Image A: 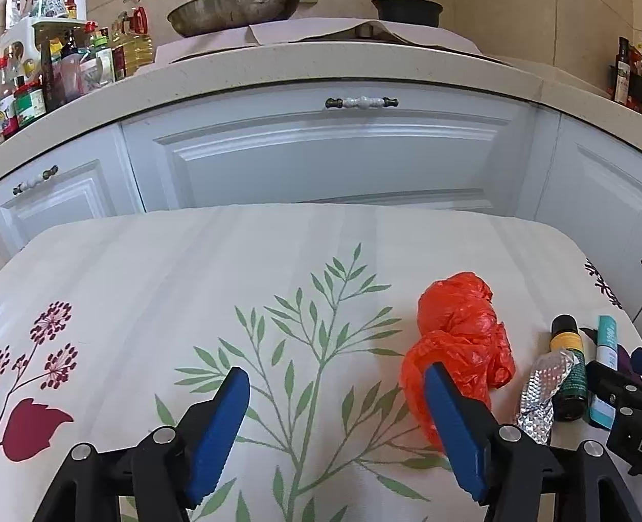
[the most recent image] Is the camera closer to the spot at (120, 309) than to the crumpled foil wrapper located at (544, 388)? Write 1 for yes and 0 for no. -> 0
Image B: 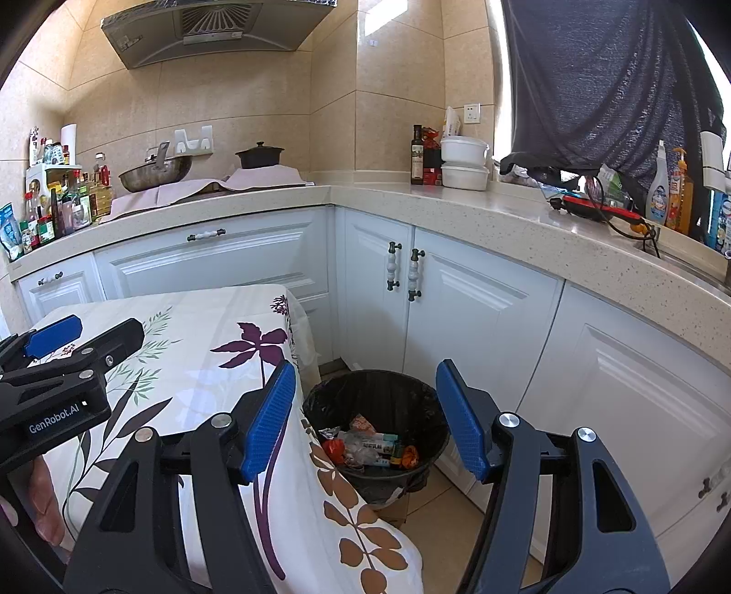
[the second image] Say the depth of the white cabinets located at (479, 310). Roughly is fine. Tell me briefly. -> 19 inches from the camera.
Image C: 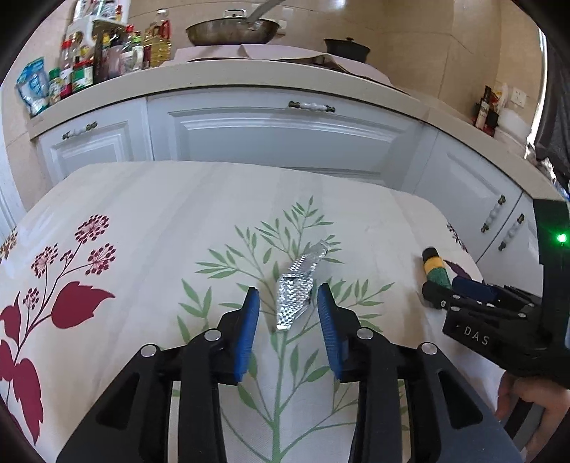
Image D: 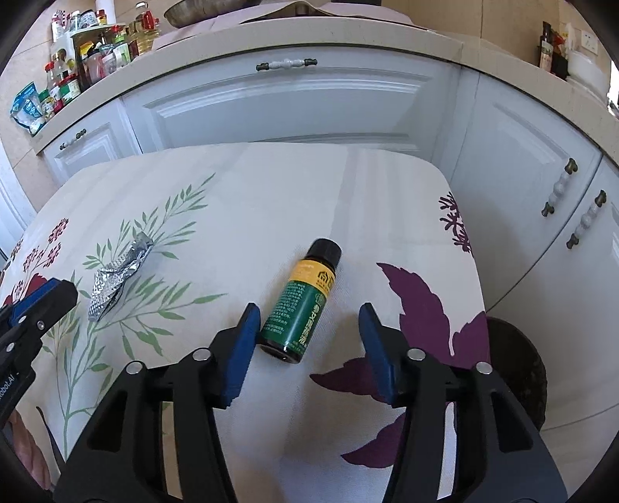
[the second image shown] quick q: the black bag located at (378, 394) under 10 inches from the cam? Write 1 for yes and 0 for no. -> 0
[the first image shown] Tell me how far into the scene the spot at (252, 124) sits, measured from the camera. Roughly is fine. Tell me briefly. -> Roughly 18 inches.
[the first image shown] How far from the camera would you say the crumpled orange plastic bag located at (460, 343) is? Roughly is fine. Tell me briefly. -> 5 inches or so.
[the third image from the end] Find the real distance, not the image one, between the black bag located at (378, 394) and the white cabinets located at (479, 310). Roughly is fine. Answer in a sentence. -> It comes to 11 inches.
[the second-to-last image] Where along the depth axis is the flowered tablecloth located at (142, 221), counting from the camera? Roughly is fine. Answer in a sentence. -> That's 8 inches.
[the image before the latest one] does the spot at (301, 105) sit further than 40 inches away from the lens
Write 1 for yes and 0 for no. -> 0
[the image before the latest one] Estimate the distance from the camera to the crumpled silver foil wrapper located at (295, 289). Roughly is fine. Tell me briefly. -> Depth: 6 inches.
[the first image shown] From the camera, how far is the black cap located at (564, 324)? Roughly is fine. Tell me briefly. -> Maybe 6 inches.
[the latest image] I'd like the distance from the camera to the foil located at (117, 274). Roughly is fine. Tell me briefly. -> 5 inches, roughly.
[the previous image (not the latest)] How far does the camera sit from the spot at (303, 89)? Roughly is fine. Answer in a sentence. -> It's 17 inches away.
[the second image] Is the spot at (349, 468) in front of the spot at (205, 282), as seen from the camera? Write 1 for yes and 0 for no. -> 1
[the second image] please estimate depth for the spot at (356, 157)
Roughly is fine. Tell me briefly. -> Around 37 inches.
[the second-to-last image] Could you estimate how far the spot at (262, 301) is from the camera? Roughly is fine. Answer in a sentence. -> I'd say 6 inches.
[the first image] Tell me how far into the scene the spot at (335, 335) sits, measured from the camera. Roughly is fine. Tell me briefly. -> Approximately 7 inches.
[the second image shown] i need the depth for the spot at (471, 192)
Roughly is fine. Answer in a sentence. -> I'd estimate 32 inches.
